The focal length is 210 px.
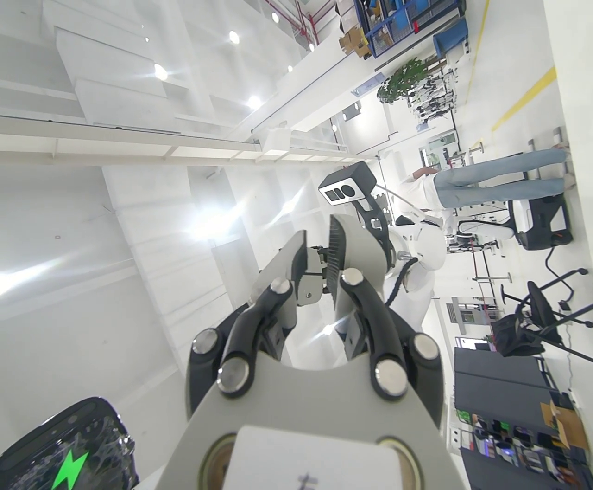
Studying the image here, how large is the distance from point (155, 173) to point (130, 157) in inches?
17.66

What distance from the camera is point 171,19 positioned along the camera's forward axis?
4.017 meters

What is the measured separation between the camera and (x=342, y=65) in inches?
183.97

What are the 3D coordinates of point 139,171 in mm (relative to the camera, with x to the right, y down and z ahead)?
(-3497, -1139, 4115)

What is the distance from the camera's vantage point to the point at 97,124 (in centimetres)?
353.6

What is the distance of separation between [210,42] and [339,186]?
6518 mm

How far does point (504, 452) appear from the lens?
3.459 meters

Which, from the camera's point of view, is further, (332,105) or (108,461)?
(332,105)

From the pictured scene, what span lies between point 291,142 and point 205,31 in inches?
115.64

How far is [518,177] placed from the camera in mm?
2540

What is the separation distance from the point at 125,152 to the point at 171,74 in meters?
1.784

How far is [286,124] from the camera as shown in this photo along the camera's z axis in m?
5.728

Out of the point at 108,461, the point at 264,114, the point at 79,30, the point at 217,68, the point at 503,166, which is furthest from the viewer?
the point at 264,114

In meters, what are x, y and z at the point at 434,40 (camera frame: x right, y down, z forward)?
(2.358, -3.689, 4.047)

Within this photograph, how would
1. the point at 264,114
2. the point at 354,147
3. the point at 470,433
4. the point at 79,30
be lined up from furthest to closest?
the point at 354,147, the point at 264,114, the point at 470,433, the point at 79,30

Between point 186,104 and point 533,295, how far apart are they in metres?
6.259

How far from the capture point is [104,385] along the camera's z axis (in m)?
3.667

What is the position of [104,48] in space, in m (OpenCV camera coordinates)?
(-3.567, -3.063, 3.471)

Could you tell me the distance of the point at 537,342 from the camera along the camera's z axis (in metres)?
1.865

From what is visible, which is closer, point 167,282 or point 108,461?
point 108,461

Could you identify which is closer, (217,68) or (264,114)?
(217,68)

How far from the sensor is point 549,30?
25.0cm

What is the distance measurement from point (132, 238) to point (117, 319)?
4.969 ft
